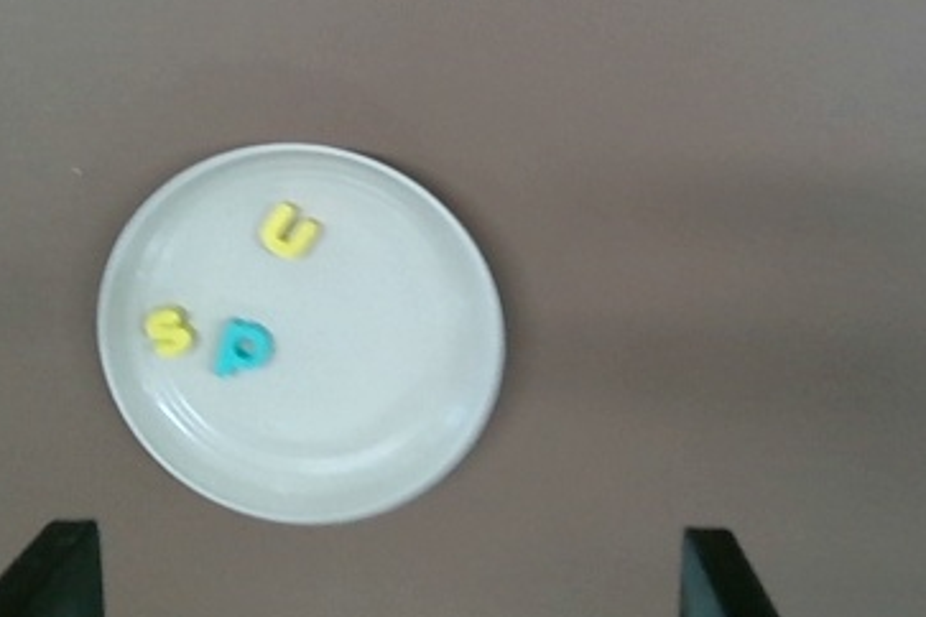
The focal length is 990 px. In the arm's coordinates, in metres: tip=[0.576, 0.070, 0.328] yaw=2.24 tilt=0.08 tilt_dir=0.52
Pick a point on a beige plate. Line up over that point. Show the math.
Beige plate: pixel (383, 406)
Spot straight below the gripper: (445, 176)
Gap right in the picture ≈ -0.034 m
Gap up in the picture ≈ -0.121 m
Picture right, in the arm's axes = (cos(yaw), sin(yaw)) = (cos(2.24), sin(2.24)) = (-0.620, 0.784)
Picture up, in the arm's axes = (-sin(yaw), cos(yaw)) = (-0.784, -0.620)
Move = gap right * picture right + gap up * picture up = -0.034 * (-0.620, 0.784) + (-0.121) * (-0.784, -0.620) = (0.116, 0.048) m
New position = tip + move = (0.576, 0.070) + (0.116, 0.048) = (0.692, 0.118) m
Distance to move = sqrt(0.116^2 + 0.048^2) = 0.126 m
Already lined up (within 0.02 m)? 0.126 >= 0.02, so no
